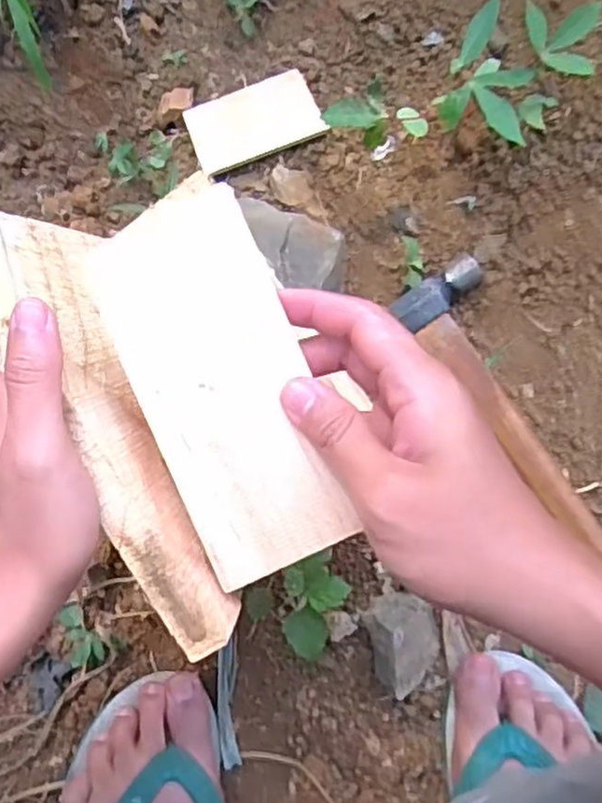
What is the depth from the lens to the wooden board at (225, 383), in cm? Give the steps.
Edges: (153, 205), (310, 556)
Actual span parallel to the image plane ≈ 16.3 cm
Span in pixels = √((310 - 153)² + (556 - 205)²) = 385 px
Focal length ≈ 700 px
Depth = focal length × actual span / span in pixels = 700 × 16.3 / 385 = 29.6 cm
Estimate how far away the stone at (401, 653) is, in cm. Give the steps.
Edges: (401, 592), (401, 700)
Actual span parallel to the image plane ≈ 7.5 cm
Span in pixels = 700 - 592 = 108 px
Depth = focal length × actual span / span in pixels = 700 × 7.5 / 108 = 48.6 cm
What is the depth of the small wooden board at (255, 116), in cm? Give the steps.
Edges: (192, 145), (314, 99)
Actual span parallel to the image plane ≈ 10.6 cm
Span in pixels = √((314 - 192)² + (145 - 99)²) = 130 px
Depth = focal length × actual span / span in pixels = 700 × 10.6 / 130 = 57.1 cm
